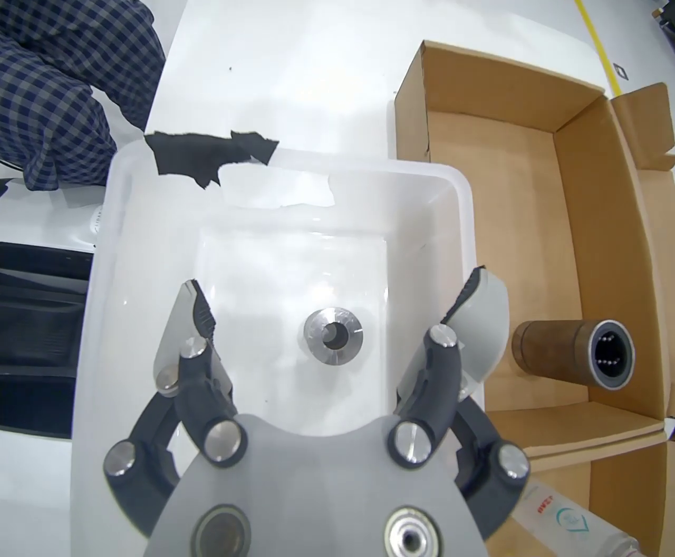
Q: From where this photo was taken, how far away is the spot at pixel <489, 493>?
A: about 0.06 meters
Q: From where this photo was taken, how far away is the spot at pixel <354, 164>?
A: about 0.14 meters
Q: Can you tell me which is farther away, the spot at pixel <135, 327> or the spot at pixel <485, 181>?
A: the spot at pixel <485, 181>
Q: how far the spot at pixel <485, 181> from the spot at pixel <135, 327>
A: about 0.33 meters
